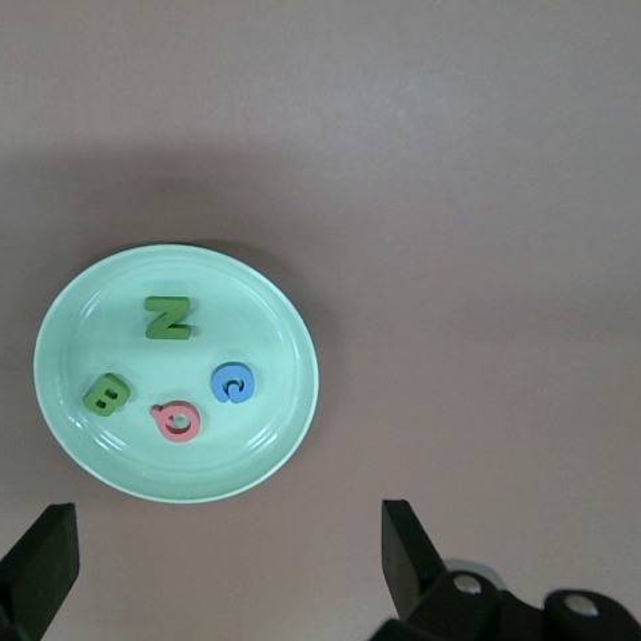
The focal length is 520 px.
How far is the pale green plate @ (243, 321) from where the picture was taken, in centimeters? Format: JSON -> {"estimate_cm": 37.0}
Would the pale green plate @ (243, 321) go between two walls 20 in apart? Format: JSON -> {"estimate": true}
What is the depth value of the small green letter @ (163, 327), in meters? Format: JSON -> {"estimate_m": 0.365}
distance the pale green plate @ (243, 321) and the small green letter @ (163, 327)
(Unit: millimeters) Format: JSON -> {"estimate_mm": 57}
